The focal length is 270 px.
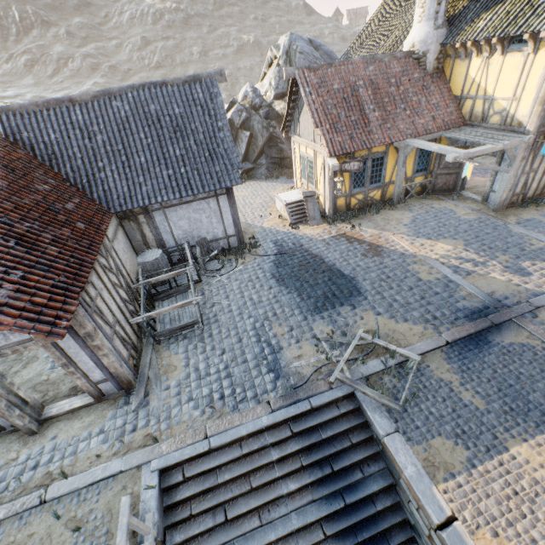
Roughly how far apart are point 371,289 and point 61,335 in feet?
25.7

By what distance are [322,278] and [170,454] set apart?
6427mm

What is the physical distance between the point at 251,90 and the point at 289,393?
19.6 metres

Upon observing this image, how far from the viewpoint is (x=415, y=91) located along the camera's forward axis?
11773 mm

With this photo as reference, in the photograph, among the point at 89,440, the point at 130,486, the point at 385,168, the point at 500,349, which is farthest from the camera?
the point at 385,168

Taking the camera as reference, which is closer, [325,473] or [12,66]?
[325,473]

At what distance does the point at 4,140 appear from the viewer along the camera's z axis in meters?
8.09

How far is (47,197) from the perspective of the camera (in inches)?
280

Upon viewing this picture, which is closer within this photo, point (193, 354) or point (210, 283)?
point (193, 354)

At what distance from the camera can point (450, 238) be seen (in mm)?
10336

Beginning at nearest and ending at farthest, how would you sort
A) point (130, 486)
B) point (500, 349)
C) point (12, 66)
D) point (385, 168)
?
1. point (130, 486)
2. point (500, 349)
3. point (385, 168)
4. point (12, 66)

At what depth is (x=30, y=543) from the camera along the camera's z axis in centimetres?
471

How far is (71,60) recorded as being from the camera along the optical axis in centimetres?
5297

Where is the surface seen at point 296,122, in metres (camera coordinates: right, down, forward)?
(1.16, -7.18, 13.02)

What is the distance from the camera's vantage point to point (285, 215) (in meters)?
13.4

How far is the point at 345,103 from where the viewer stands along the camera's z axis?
11.0 m

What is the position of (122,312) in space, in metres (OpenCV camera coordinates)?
(-4.08, 1.10, 7.40)

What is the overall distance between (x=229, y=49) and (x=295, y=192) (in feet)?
221

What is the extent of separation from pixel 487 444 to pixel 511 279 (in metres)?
5.44

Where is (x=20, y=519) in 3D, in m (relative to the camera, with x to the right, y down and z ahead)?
(-4.63, 4.54, 5.02)

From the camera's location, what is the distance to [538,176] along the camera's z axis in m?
11.1

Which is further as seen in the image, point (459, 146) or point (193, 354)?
point (459, 146)

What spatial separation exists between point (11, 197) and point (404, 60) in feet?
48.8
